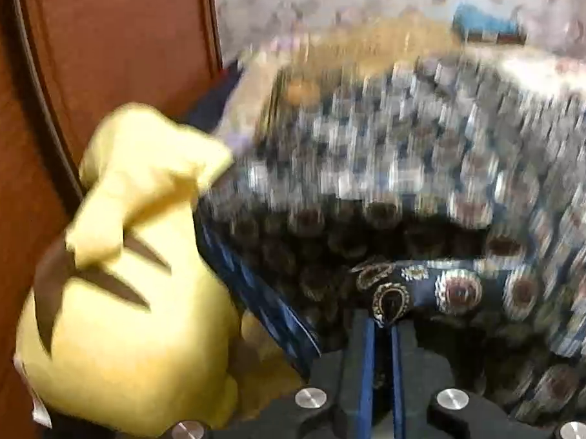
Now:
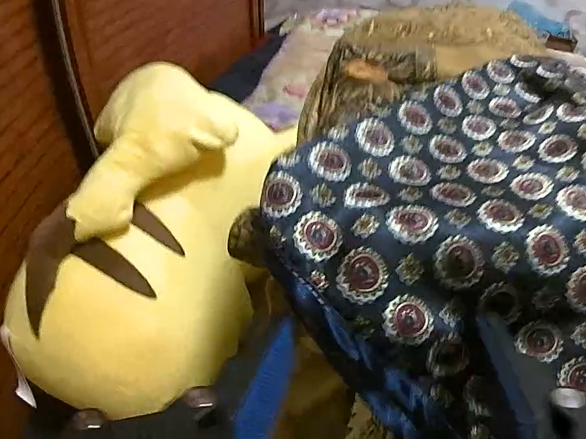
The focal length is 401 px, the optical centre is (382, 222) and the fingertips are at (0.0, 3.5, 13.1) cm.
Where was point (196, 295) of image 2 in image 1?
[185, 303]
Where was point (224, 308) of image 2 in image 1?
[211, 311]
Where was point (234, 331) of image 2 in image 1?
[223, 331]
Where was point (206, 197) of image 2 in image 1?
[184, 220]
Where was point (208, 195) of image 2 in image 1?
[186, 217]
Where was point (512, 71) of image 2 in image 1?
[412, 72]
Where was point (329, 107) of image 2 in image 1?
[270, 128]
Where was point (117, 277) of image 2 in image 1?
[115, 295]
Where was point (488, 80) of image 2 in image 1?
[391, 83]
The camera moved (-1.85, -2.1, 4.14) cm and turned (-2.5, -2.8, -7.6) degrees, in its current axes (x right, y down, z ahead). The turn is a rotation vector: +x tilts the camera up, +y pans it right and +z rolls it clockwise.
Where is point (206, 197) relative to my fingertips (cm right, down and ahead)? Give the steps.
Match in image 1: (184, 220)
Lens distortion: too large to triangulate
Depth ≈ 33.5 cm
Right of the camera ≈ -15.9 cm
Down from the camera ≈ -2.3 cm
Offset = (right, down, depth) − fingertips = (-15.9, -2.3, 33.5) − (0.0, 3.5, 13.1) = (-15.9, -5.8, 20.4) cm
Between the fingers? no
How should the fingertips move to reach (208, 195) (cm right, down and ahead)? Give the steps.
Match in image 1: (186, 217)
Lens distortion: noticeable, but triangulation still works here
Without the rotation = (186, 217) rotated by (2.5, 2.8, 7.6) degrees = (213, 176)
Parallax in y = 176 − 195 = -19 px
Pixels from centre = 176 − 222 = -46 px
Depth = (focal length × move down − pixels from centre × move ahead) ÷ parallax = (401 × (-2.1) − (-46) × 4.14) ÷ (-19) = (-842.1 − (-190.44)) ÷ (-19) = -651.66 ÷ (-19) = 34.3 cm
Right of the camera ≈ -16.0 cm
Down from the camera ≈ -2.6 cm
Offset = (right, down, depth) − fingertips = (-16.0, -2.6, 34.3) − (0.0, 3.5, 13.1) = (-16.0, -6.1, 21.2) cm
Between the fingers? no
